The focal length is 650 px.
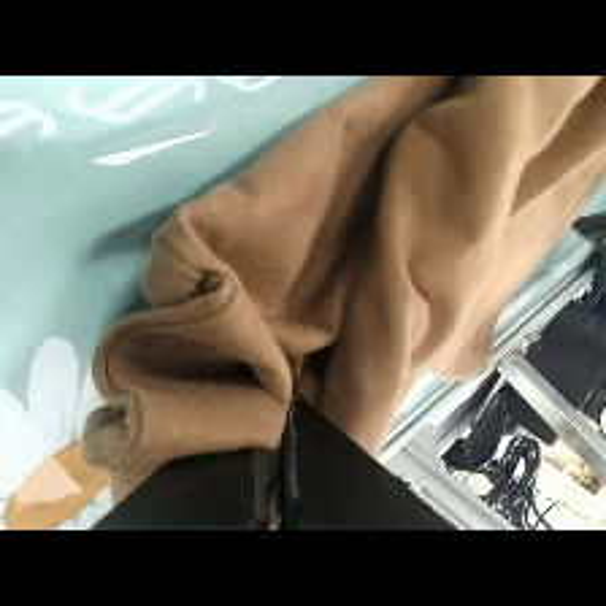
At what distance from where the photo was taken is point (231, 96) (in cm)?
15.1

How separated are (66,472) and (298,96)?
12.4 cm

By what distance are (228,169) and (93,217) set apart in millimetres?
40

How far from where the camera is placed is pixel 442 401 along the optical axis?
0.527 meters

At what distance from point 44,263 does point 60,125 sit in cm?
3.1

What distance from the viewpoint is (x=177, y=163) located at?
151 millimetres

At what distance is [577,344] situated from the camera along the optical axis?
0.678m

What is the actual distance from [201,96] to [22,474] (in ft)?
0.360

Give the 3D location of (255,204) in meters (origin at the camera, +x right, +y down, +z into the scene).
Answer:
(-0.007, -0.028, 0.164)

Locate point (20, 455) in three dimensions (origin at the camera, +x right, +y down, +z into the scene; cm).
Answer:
(-6.8, 3.7, 16.9)

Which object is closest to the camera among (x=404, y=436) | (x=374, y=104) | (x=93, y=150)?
(x=93, y=150)

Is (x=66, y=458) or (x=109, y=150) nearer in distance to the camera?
(x=109, y=150)

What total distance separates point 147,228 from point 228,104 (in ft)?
0.115

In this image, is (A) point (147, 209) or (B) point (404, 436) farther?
(B) point (404, 436)

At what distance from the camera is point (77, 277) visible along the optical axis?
5.83 inches

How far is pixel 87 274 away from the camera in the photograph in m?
0.150

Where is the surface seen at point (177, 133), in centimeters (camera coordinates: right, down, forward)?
(-2.4, -4.0, 14.5)

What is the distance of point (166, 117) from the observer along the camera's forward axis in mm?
140

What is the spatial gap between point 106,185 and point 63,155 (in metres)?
0.014

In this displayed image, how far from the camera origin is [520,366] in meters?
0.656

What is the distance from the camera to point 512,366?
2.135 feet

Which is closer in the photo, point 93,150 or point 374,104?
point 93,150

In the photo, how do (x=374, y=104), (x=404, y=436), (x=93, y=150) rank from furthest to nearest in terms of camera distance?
(x=404, y=436)
(x=374, y=104)
(x=93, y=150)
